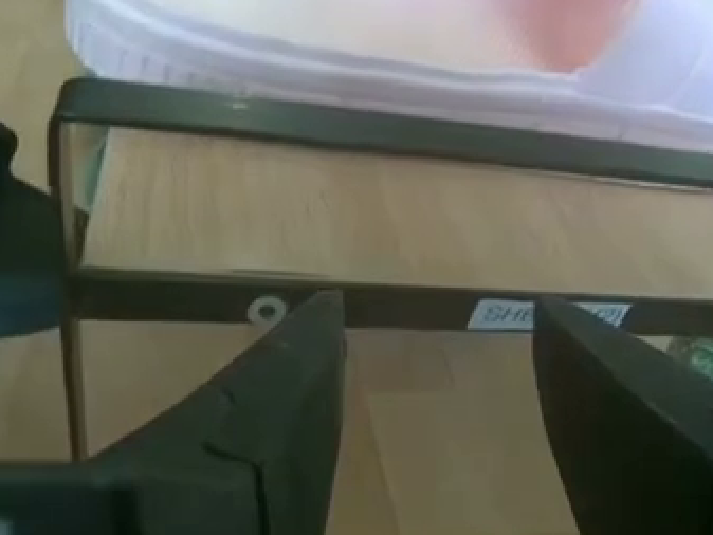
**Is the spot at x=529, y=468 nearer to the camera than the spot at x=138, y=223, or the other way round? Answer in JSON.**
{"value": "spot at x=138, y=223"}

**Is the spot at x=701, y=309 more remote from the camera than the spot at x=606, y=517? Answer in JSON.**
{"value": true}

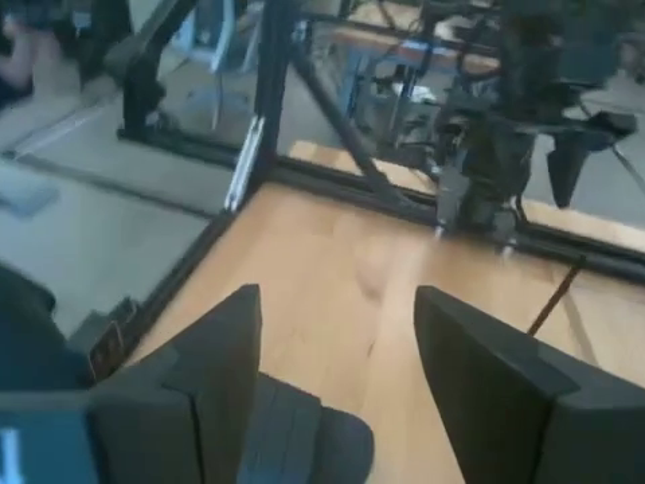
**Is the spot at x=628, y=319 nearer to the camera than the spot at x=445, y=464, or the other way round? Answer in JSON.**
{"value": "spot at x=445, y=464"}

**Is the spot at x=518, y=153 more remote from the camera than the spot at x=83, y=340? Answer in JSON.**
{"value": true}

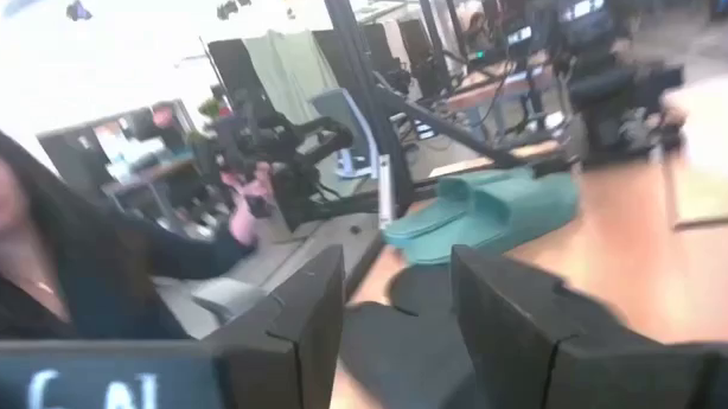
**Is the spot at x=689, y=232 nearer to the camera than the spot at x=472, y=331, or the other way round? Answer in JSON.**
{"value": "spot at x=472, y=331"}

**Is the spot at x=628, y=199 more remote from the camera than the spot at x=480, y=148? Answer in JSON.**
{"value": false}

